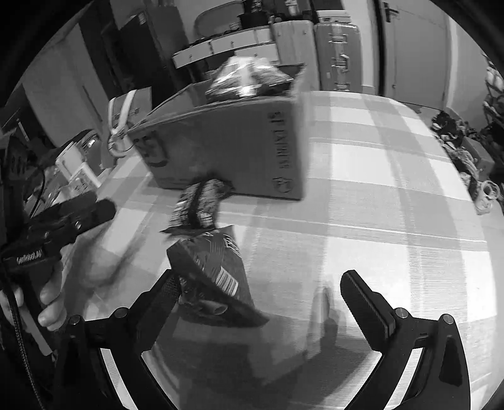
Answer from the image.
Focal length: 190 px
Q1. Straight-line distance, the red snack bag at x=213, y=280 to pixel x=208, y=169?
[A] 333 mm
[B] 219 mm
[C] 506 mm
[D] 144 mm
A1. D

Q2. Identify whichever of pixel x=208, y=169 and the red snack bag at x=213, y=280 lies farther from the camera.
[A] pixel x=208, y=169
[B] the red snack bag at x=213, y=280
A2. A

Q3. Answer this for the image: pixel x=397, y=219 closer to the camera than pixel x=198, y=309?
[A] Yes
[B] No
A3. B

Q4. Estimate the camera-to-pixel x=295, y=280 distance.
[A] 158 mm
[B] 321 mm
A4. A

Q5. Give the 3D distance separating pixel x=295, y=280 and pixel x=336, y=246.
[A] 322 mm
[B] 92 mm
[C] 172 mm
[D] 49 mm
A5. D

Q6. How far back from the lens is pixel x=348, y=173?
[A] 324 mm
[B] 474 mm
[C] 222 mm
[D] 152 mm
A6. C

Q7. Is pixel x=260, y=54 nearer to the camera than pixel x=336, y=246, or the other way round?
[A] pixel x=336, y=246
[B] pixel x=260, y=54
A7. A

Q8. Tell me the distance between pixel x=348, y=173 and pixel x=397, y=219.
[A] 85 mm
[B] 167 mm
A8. A

